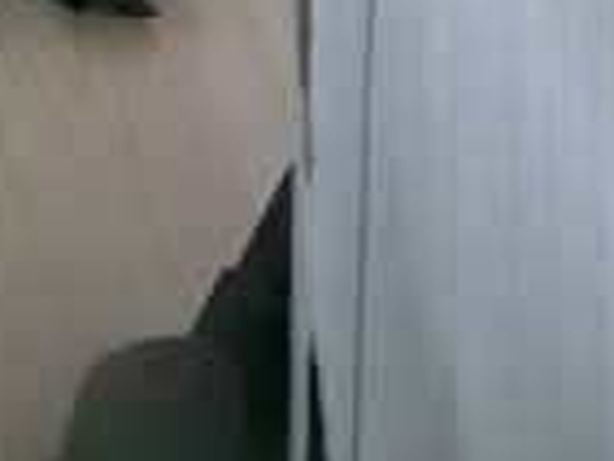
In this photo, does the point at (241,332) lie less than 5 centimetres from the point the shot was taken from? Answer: No.
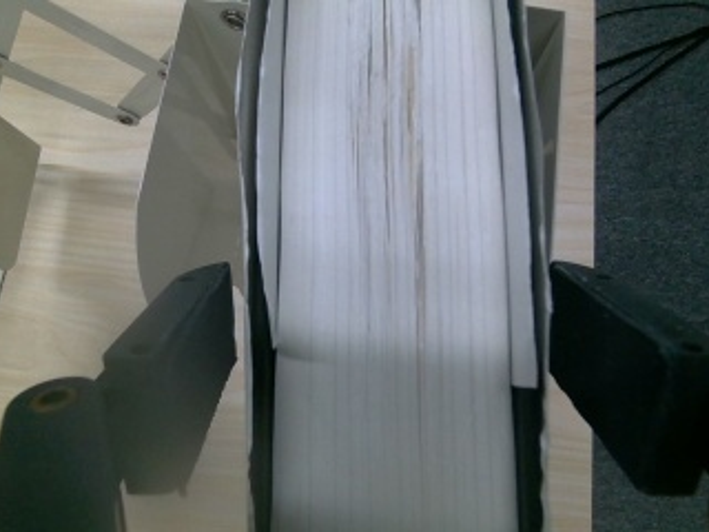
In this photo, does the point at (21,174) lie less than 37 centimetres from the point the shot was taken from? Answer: Yes.
